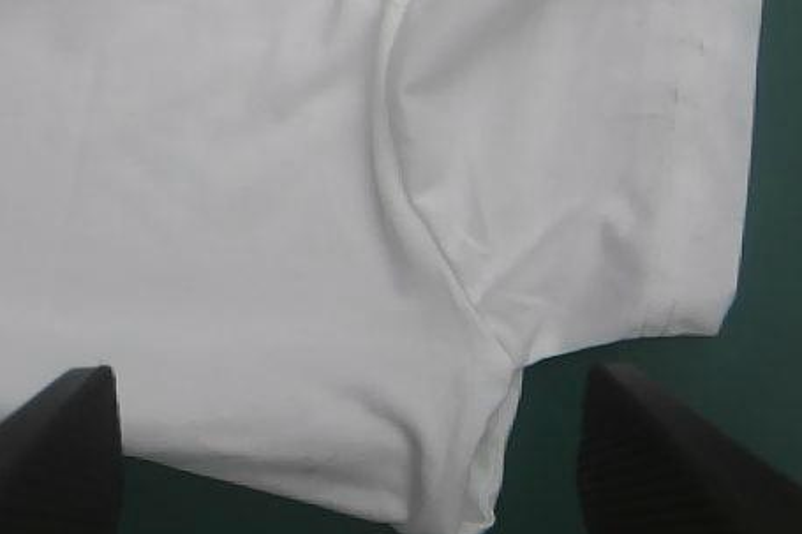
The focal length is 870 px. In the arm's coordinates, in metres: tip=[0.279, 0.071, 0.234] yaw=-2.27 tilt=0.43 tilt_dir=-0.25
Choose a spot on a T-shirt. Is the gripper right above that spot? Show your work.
T-shirt: at (214, 80)
Going straight down, the gripper lands at: (433, 315)
Offset right in the image ≈ -0.074 m
Offset up in the image ≈ 0.075 m
Image right, in the arm's axes = (cos(yaw), sin(yaw)) = (cos(-2.27), sin(-2.27)) = (-0.644, -0.765)
Image up, in the arm's axes = (-sin(yaw), cos(yaw)) = (0.765, -0.644)
Move = offset right * image right + offset up * image up = -0.074 * (-0.644, -0.765) + 0.075 * (0.765, -0.644) = (0.105, 0.008) m
Goal = tip + move = (0.279, 0.071) + (0.105, 0.008) = (0.384, 0.079) m
Length of the move = sqrt(0.105^2 + 0.008^2) = 0.105 m
Lined up (within 0.02 m)? 0.105 >= 0.02, so no
